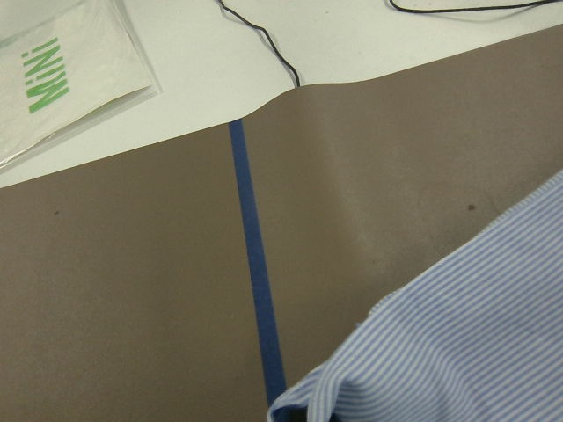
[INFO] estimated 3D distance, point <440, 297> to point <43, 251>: 24.4 cm
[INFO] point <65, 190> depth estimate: 29.5 cm
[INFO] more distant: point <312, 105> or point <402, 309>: point <312, 105>
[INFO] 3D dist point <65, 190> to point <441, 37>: 40.5 cm
